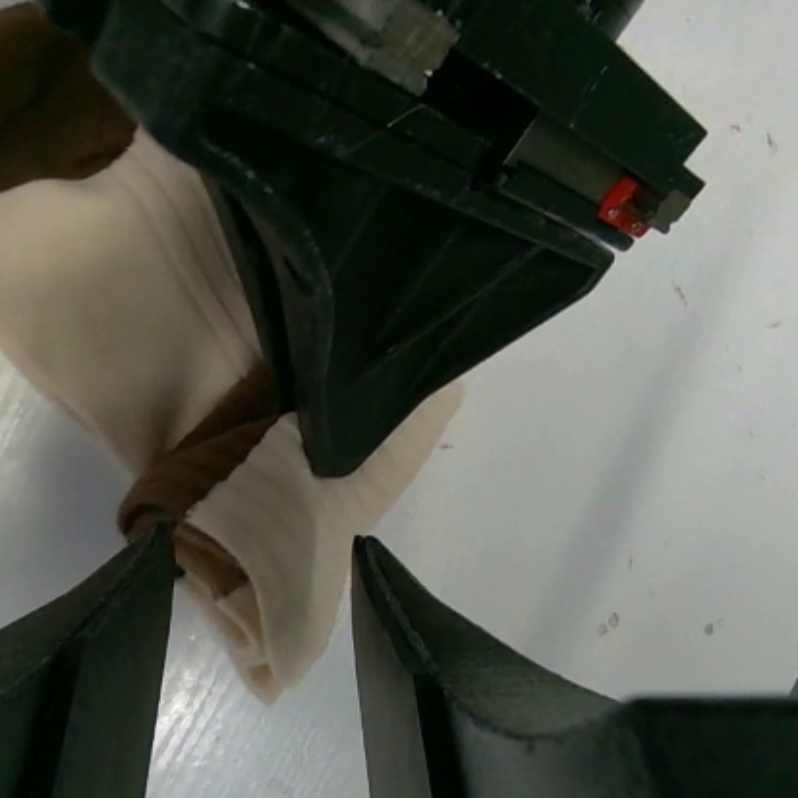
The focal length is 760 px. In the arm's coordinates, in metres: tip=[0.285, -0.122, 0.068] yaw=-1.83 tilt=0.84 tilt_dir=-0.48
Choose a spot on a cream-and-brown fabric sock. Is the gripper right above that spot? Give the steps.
Cream-and-brown fabric sock: pixel (82, 238)
Spot straight below the gripper: (247, 537)
Error right in the image ≈ -0.036 m
Error up in the image ≈ 0.069 m
Image right, in the arm's axes = (cos(yaw), sin(yaw)) = (cos(-1.83), sin(-1.83)) = (-0.256, -0.967)
Image up, in the arm's axes = (-sin(yaw), cos(yaw)) = (0.967, -0.256)
Move = error right · image right + error up · image up = -0.036 · (-0.256, -0.967) + 0.069 · (0.967, -0.256) = (0.076, 0.017) m
Target = tip + move = (0.285, -0.122) + (0.076, 0.017) = (0.361, -0.105) m
Distance to move = √(0.076² + 0.017²) = 0.078 m
Lined up (within 0.02 m)? 0.078 ≥ 0.02, so no
